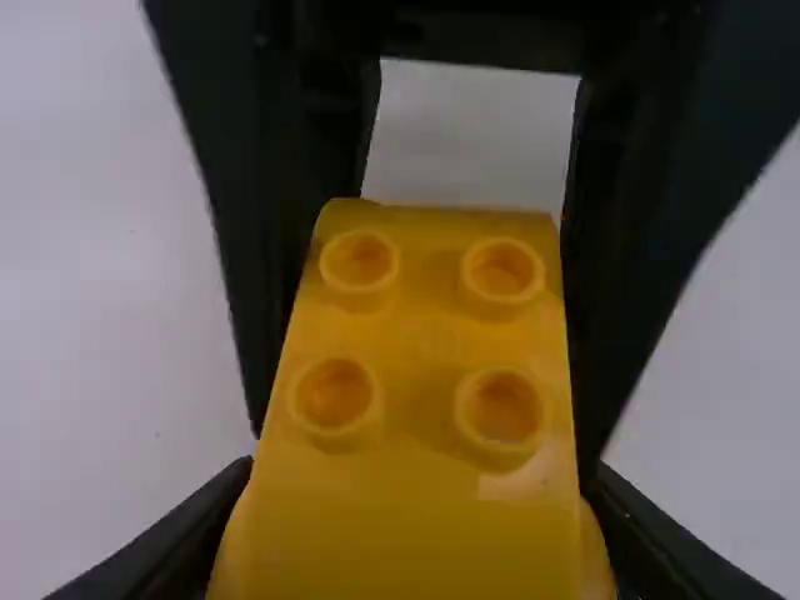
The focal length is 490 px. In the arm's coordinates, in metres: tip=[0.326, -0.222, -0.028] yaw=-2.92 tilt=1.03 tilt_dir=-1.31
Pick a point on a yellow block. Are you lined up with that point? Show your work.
Yellow block: pixel (415, 475)
Where the gripper would land if lowered vertically: (413, 481)
Gap right in the picture ≈ 0.004 m
Gap up in the picture ≈ -0.010 m
Picture right, in the arm's axes = (cos(yaw), sin(yaw)) = (cos(-2.92), sin(-2.92)) = (-0.976, -0.220)
Picture up, in the arm's axes = (-sin(yaw), cos(yaw)) = (0.220, -0.976)
Move = gap right * picture right + gap up * picture up = 0.004 * (-0.976, -0.220) + (-0.010) * (0.220, -0.976) = (-0.006, 0.009) m
Goal = tip + move = (0.326, -0.222) + (-0.006, 0.009) = (0.320, -0.213) m
Length of the move = sqrt((-0.006)^2 + 0.009^2) = 0.011 m
Lined up (within 0.02 m)? 0.011 < 0.02, so yes
